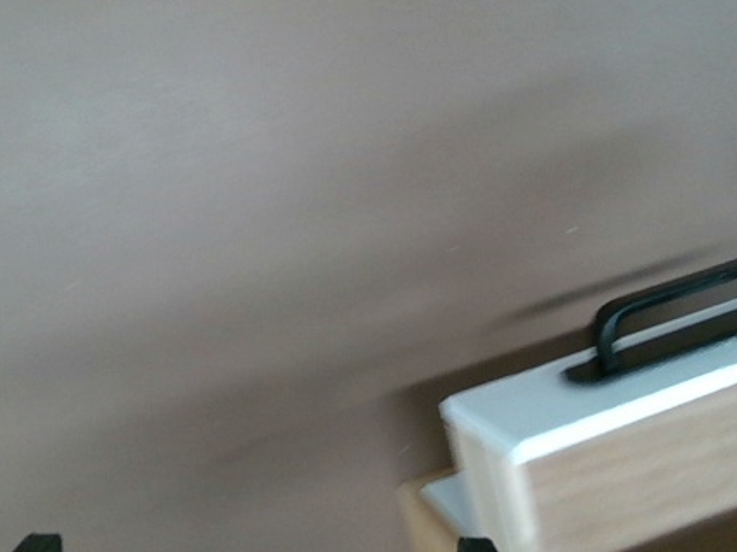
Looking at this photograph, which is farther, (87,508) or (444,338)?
(444,338)

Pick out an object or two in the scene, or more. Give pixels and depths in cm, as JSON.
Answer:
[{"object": "handle", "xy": [730, 294], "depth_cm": 39.0}]

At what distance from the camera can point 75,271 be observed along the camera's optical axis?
0.408 meters

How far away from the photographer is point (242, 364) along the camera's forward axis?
17.64 inches

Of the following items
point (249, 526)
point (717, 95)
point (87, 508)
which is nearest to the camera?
point (87, 508)

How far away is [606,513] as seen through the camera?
38.5 cm

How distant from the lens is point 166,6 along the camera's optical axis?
16.11 inches

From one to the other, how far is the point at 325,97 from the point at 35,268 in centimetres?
21.7

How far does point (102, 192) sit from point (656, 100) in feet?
1.327

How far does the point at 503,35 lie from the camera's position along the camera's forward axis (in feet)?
1.575

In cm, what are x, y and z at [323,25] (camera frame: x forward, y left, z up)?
(44.1, 3.0, 16.4)

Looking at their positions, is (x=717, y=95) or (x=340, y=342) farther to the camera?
(x=717, y=95)

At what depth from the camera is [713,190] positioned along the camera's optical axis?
547 mm

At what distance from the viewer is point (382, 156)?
463 mm

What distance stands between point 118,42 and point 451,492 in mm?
376

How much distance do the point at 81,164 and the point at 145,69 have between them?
0.071m

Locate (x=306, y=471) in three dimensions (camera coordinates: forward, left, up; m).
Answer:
(0.471, 0.045, -0.140)

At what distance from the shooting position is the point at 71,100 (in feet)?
1.304
